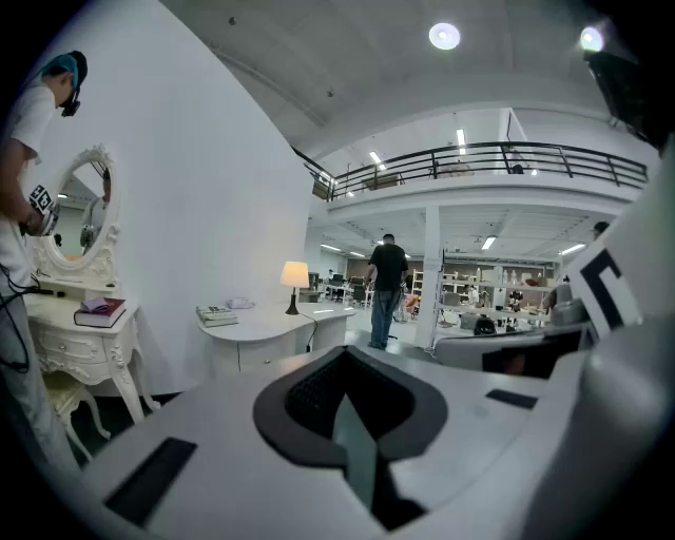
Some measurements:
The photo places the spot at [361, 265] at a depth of 544 cm.
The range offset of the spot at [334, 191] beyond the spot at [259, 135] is 295 cm.
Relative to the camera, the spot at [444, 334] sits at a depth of 226 cm.
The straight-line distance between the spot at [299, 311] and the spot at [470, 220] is 340 cm.
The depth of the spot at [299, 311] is 114 cm.
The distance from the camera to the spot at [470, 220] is 251 cm.
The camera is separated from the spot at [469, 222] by 256 cm.
